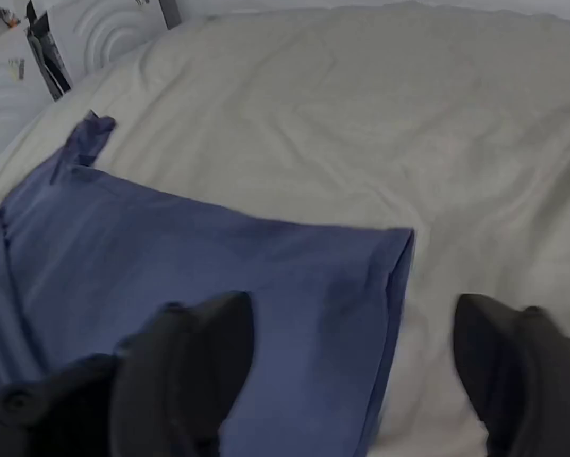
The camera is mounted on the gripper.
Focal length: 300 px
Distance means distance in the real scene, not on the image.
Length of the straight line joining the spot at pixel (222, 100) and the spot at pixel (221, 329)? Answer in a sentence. Measured point to point, the spot at pixel (222, 100) and the spot at pixel (221, 329) are 37.6 centimeters apart.
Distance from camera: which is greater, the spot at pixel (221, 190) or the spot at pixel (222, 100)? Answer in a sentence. Ranking the spot at pixel (221, 190) and the spot at pixel (222, 100) by depth, the farther comes out as the spot at pixel (222, 100).
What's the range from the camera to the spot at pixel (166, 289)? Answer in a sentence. In camera coordinates, the spot at pixel (166, 289) has a depth of 23.8 centimeters.
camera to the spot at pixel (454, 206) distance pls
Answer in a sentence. Seen from the camera, the spot at pixel (454, 206) lies at a depth of 19.0 centimeters.
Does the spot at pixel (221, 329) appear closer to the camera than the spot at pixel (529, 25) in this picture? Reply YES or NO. YES
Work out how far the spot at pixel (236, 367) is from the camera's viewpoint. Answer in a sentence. The z-distance from the camera to the spot at pixel (236, 367) is 10.1 centimeters.
